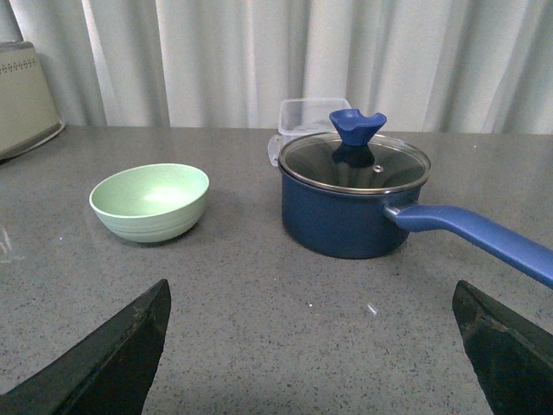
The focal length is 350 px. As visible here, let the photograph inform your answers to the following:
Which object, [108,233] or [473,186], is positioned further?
[473,186]

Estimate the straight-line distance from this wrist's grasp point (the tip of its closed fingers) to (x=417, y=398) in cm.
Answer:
20.1

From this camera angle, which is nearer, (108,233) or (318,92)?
(108,233)

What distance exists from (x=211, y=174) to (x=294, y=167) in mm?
234

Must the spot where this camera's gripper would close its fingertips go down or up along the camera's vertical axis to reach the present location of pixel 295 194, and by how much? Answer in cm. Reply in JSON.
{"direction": "up", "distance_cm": 4.0}

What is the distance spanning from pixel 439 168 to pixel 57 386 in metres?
0.623

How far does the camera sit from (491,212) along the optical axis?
46.5 cm

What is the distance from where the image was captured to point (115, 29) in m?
0.669

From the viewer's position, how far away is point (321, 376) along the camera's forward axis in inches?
10.10

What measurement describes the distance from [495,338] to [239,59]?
73.1 cm

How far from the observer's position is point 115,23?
0.664 m

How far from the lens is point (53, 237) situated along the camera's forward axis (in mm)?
412

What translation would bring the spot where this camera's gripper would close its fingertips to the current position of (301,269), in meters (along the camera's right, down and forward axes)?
(0.019, 0.038, 0.262)

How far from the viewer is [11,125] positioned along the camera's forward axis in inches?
24.01

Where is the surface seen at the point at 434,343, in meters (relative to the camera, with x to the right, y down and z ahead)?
(0.130, 0.109, 0.281)

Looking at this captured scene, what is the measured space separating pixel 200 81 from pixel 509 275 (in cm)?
64.9

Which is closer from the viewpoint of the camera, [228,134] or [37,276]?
[37,276]

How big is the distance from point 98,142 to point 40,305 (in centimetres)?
46.8

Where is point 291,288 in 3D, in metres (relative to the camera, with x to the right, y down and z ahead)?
(0.014, 0.075, 0.338)

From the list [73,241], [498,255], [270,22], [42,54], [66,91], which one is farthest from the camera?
[66,91]

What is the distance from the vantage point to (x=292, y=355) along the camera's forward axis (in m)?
0.272

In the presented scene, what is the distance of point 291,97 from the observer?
0.745m

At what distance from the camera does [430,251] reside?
0.387 metres

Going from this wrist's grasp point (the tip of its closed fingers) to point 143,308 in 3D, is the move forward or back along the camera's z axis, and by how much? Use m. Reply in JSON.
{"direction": "back", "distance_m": 0.017}

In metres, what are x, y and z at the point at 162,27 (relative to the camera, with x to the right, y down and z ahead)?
(-0.220, -0.357, 0.660)

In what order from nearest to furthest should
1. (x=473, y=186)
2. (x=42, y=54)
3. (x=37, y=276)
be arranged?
(x=37, y=276)
(x=473, y=186)
(x=42, y=54)

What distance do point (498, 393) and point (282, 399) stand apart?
190 millimetres
